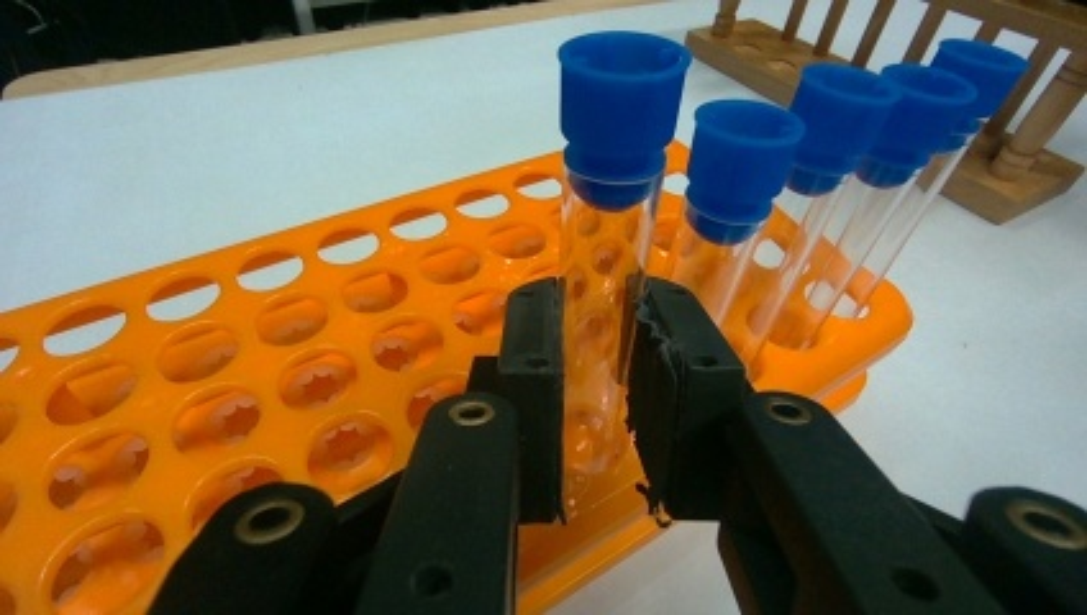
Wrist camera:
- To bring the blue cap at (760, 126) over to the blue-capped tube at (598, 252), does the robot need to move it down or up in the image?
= down
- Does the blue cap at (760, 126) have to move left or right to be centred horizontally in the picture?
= left
